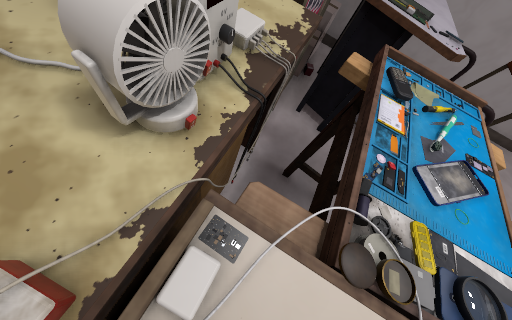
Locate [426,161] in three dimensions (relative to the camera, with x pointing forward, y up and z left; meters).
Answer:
(0.367, -0.003, -0.337)

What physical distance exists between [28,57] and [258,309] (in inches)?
16.34

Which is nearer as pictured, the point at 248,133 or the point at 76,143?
the point at 76,143

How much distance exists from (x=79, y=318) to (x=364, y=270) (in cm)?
27.9

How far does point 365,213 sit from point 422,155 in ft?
0.753

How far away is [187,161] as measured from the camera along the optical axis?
23.4cm

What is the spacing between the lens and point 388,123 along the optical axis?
37.9 centimetres

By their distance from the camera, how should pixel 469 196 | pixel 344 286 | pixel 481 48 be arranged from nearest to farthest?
pixel 344 286
pixel 469 196
pixel 481 48

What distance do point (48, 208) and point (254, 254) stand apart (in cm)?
20.7

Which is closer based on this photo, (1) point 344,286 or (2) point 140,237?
(2) point 140,237

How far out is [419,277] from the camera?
241 millimetres

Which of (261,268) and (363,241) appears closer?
(261,268)

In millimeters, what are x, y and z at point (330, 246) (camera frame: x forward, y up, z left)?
(245, -114, -98)

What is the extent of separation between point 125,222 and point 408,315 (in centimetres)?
34.0

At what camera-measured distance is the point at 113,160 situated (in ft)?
0.700

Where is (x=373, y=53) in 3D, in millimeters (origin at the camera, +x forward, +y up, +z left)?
(893, 511, -564)

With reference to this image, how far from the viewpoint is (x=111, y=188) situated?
200mm

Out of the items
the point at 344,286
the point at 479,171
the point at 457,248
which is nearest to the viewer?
the point at 344,286

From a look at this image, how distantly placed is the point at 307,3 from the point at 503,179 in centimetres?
246.2

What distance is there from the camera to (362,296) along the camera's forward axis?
0.687 feet

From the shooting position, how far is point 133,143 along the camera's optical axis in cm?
22.8

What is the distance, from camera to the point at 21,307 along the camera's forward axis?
0.419ft

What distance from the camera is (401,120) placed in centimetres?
39.5
